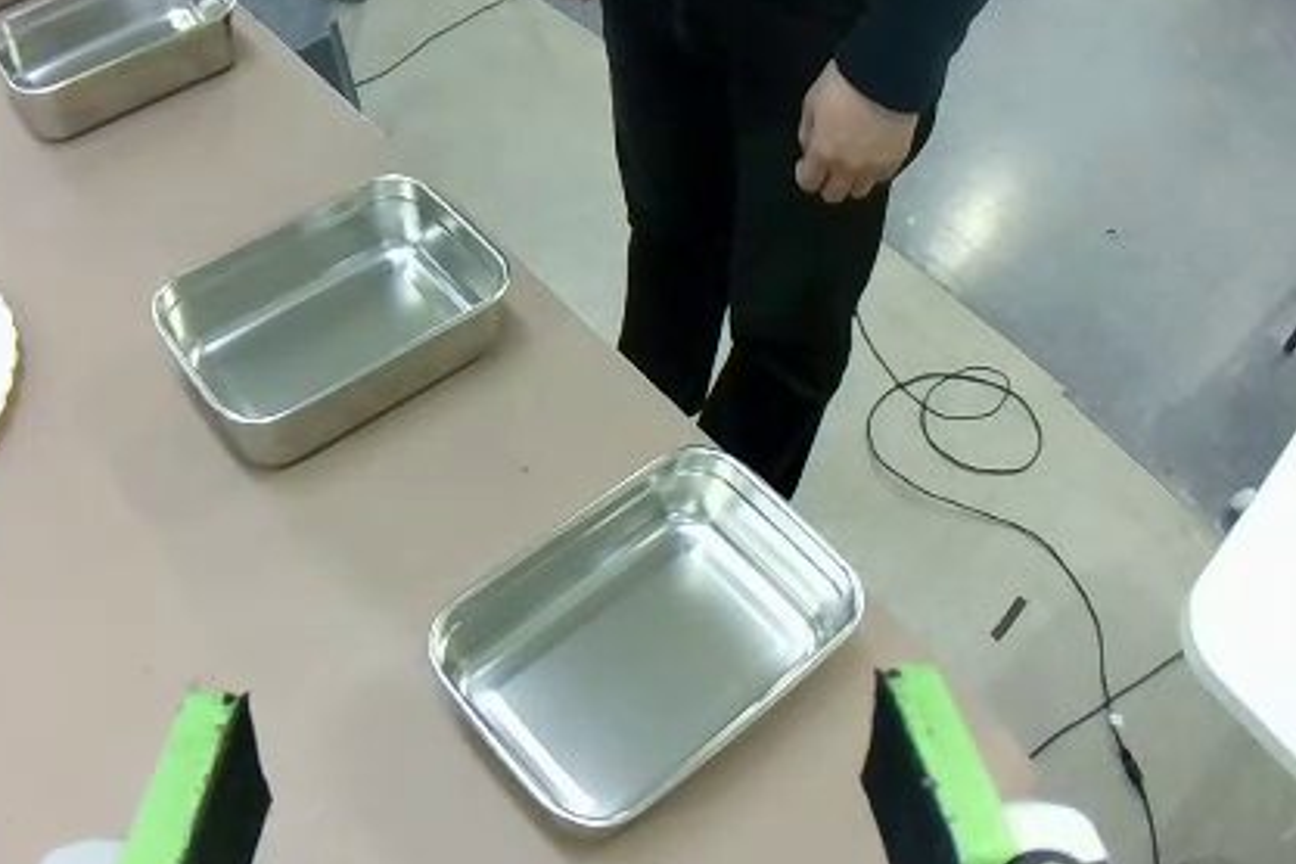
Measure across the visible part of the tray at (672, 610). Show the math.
Actual size ≈ 18.4 cm
Edges: (496, 749), (791, 511)
Size in pixels = √((791 - 496)² + (749 - 511)²) = 379 px
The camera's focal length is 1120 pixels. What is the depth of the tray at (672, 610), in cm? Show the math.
Distance from the camera = focal length · actual size / size in pixels = 1120 · 18.4 / 379 = 54.4 cm
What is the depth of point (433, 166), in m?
2.15
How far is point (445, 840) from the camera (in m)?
0.48
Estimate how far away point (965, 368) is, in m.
1.79
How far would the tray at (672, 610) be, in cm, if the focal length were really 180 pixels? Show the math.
Distance from the camera = focal length · actual size / size in pixels = 180 · 18.4 / 379 = 8.7 cm
